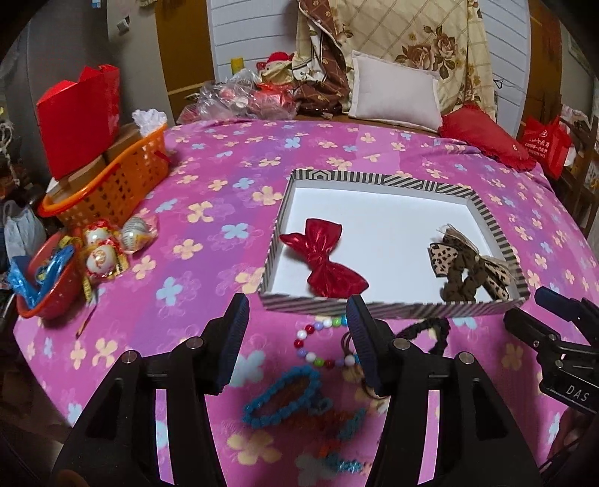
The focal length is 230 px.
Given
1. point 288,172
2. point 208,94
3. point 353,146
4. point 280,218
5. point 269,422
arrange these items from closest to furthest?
point 269,422 < point 280,218 < point 288,172 < point 353,146 < point 208,94

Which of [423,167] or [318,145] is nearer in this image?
[423,167]

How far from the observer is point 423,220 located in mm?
315

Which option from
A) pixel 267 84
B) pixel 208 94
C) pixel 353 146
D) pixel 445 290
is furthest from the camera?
pixel 267 84

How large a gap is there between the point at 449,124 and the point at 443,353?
0.909m

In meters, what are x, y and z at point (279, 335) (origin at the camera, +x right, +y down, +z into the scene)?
(-0.017, 0.088, 0.213)

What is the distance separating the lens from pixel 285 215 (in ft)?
1.017

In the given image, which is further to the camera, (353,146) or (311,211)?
(353,146)

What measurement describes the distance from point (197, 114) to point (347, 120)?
58.7cm

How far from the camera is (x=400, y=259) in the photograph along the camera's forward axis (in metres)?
0.267

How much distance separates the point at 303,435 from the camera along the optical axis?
14.5cm

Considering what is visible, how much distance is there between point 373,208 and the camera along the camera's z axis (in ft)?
1.096

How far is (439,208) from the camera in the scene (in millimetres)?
334

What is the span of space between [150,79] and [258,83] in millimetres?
802

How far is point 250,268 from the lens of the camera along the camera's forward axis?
27.2 centimetres

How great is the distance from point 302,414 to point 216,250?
22.2cm

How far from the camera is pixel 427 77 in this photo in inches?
28.59

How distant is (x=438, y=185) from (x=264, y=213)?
0.293 metres

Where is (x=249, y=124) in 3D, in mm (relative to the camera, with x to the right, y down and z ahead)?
(-151, -391, 667)

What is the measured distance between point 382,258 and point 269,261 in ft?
0.452

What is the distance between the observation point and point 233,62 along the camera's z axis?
842 millimetres

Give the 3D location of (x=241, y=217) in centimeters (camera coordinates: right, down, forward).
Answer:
(-8.2, -4.2, 33.8)

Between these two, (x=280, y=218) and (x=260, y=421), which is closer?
(x=260, y=421)
